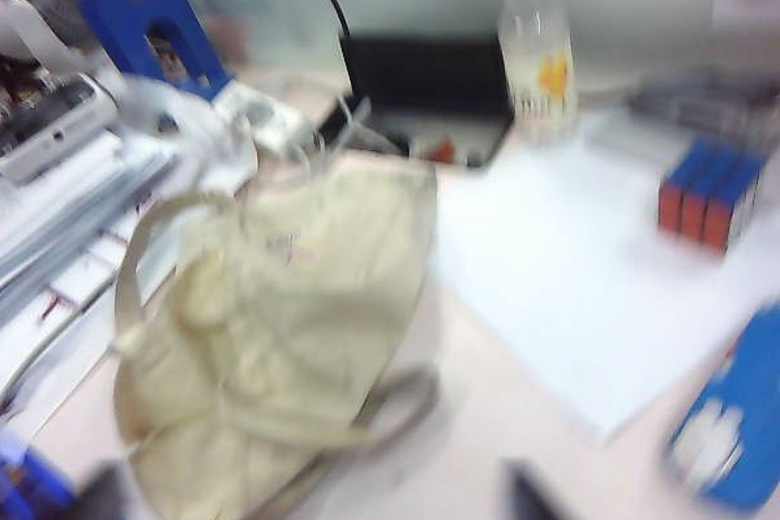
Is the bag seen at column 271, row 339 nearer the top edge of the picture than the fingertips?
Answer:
Yes.
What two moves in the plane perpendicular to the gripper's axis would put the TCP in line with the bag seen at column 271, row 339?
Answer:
It's 0.084 metres to the left and 0.269 metres down.
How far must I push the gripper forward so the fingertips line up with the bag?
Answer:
Still 0.329 metres.
